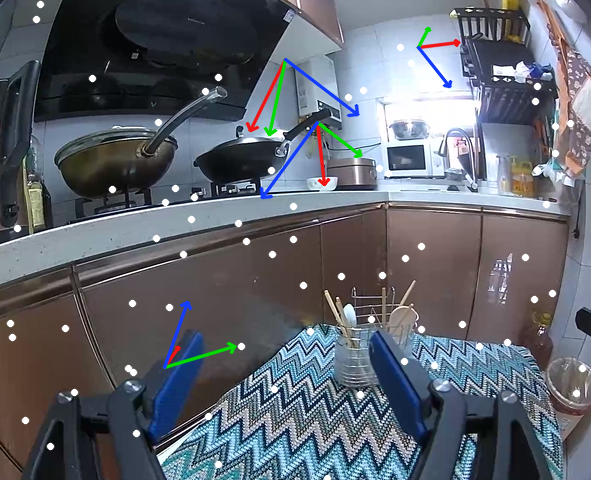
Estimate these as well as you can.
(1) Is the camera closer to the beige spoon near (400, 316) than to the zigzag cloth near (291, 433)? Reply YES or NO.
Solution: NO
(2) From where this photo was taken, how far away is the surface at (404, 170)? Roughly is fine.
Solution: 1557 millimeters
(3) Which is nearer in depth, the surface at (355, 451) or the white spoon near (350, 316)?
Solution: the surface at (355, 451)
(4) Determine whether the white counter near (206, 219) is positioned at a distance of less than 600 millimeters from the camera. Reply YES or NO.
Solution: YES
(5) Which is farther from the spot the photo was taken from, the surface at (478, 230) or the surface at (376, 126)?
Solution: the surface at (376, 126)
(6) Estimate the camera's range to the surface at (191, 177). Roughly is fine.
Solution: 978 millimeters
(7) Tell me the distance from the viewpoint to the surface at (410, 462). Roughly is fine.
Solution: 225 millimeters
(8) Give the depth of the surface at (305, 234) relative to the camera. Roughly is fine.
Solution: 626 millimeters
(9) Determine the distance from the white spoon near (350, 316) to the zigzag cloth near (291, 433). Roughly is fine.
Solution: 215 millimeters
